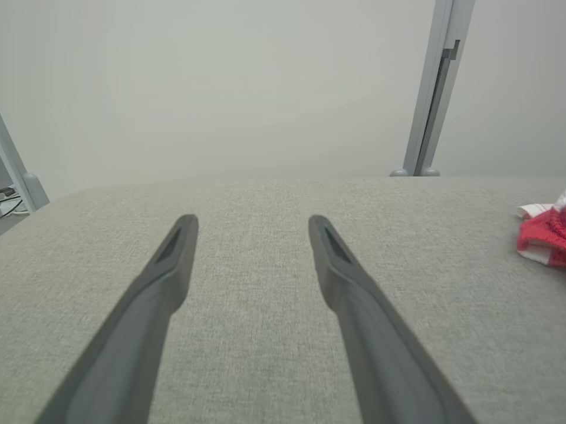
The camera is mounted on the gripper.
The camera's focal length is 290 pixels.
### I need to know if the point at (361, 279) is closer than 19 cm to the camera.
Yes

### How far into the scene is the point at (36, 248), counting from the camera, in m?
It's about 0.274 m away.

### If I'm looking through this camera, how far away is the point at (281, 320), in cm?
Depth: 19.3 cm.

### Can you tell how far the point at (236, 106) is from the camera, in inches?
Roughly 24.0 in.

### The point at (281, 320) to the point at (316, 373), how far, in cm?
It's about 3.9 cm.

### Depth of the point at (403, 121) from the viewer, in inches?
Maybe 24.3 in.

